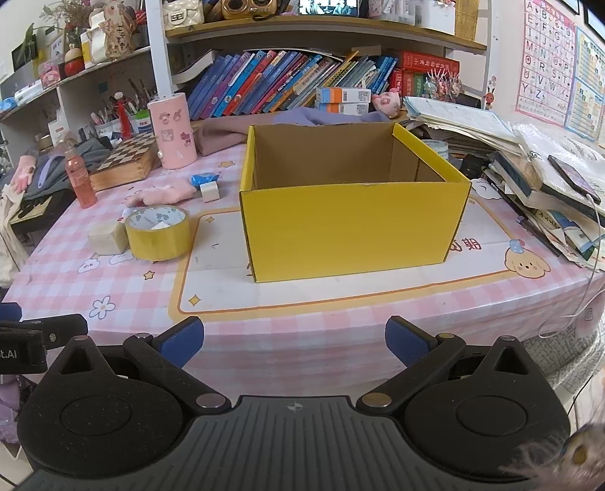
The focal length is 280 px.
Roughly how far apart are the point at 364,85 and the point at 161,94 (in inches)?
22.20

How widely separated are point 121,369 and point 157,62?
75.0 centimetres

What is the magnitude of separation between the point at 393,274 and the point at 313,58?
0.648m

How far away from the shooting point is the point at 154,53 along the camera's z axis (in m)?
0.517

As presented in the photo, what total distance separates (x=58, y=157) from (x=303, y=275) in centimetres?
79.1

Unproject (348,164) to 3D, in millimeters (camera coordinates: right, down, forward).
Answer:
(92, -146, 448)

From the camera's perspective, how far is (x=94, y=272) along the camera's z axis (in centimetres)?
33.1

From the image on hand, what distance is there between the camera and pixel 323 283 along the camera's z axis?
12.23 inches

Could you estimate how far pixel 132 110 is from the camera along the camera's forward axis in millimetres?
772

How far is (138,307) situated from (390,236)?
0.293 m

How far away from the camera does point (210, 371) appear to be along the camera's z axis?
0.299 metres

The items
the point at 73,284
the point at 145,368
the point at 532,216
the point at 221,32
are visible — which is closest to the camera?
the point at 145,368

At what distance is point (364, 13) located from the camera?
53.7 cm

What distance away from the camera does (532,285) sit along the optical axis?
28.6 centimetres

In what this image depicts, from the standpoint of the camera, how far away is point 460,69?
0.709 metres

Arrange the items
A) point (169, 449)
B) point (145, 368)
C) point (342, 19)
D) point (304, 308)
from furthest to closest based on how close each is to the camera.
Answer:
point (342, 19) → point (304, 308) → point (145, 368) → point (169, 449)

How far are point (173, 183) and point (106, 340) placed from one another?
296 millimetres

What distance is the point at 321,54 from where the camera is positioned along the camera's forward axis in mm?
638

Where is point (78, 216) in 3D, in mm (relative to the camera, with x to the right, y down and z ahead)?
(-437, -72, 453)

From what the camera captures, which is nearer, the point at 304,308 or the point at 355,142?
the point at 304,308

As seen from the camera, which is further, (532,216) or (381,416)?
(532,216)

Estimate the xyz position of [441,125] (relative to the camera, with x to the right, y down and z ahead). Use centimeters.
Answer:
(31.3, -26.6, 49.4)
